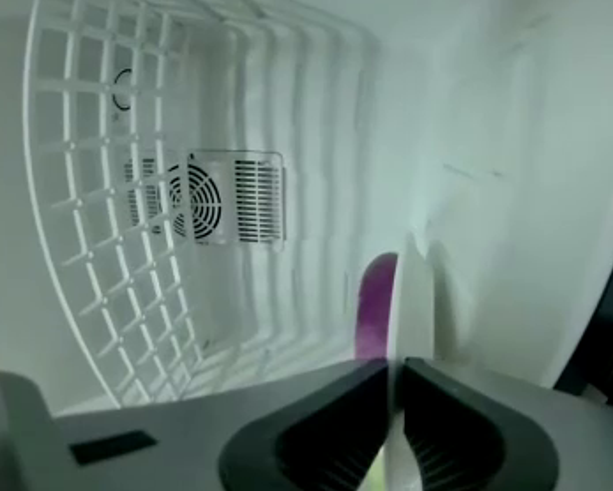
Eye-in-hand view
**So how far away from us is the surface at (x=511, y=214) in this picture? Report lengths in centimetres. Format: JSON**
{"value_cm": 9.0}

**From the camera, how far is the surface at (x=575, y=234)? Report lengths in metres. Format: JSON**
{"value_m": 0.054}

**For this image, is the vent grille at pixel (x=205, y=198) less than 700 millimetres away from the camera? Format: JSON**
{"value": true}

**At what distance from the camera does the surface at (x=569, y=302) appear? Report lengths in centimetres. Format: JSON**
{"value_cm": 5.5}

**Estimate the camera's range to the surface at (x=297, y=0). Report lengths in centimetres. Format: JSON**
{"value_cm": 16.1}

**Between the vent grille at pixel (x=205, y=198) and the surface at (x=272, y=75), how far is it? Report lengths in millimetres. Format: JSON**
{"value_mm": 140}

